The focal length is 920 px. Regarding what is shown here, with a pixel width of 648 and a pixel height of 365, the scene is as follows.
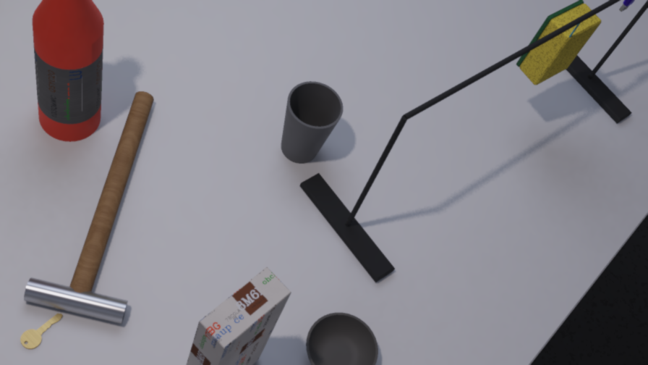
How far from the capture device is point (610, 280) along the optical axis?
2142 mm

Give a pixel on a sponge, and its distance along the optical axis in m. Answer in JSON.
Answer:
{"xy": [560, 45], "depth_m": 1.133}

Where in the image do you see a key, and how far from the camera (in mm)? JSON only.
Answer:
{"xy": [36, 334], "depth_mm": 1010}

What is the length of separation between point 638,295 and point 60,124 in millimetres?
1509

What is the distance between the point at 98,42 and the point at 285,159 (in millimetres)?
301

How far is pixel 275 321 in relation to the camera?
3.101 feet

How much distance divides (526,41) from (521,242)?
1.161 feet

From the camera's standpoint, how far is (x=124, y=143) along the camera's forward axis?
3.710ft

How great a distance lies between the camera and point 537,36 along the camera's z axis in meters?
1.157

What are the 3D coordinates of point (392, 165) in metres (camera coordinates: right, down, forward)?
(0.092, -0.023, 1.235)

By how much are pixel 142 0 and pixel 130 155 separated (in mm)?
269

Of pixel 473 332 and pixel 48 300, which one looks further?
pixel 473 332

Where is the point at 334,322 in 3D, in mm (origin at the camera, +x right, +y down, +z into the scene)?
(12, 165, 1083)

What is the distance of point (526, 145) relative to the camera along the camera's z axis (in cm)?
130.5

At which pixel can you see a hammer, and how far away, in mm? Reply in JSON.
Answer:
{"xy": [98, 232], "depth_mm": 1063}

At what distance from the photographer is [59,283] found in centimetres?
104.9

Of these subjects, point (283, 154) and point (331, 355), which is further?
point (283, 154)

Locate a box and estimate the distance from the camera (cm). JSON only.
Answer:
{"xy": [240, 324], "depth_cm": 86.3}

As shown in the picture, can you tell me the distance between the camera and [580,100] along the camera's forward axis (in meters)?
1.371

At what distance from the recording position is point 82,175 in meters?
1.124
